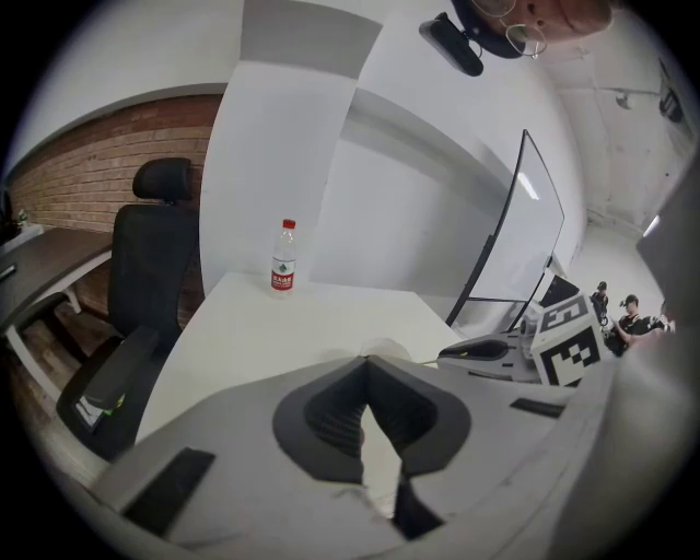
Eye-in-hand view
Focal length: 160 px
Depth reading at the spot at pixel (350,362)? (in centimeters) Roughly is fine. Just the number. 10
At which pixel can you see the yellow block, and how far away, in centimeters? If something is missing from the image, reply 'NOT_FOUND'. NOT_FOUND
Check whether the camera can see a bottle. yes
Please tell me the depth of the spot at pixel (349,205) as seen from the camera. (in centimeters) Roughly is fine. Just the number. 67
